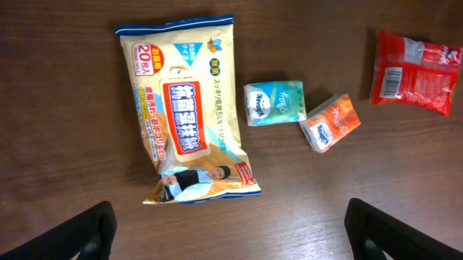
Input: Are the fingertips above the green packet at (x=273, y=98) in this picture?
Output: no
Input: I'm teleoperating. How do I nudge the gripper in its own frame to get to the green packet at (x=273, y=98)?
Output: 2.1 in right, 0.9 in down, 8.5 in forward
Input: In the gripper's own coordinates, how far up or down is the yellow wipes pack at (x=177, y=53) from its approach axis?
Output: 1.3 in up
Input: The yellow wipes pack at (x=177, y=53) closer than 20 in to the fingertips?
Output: yes
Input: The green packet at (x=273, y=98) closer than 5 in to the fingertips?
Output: no
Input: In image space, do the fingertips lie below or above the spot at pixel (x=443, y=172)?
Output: below
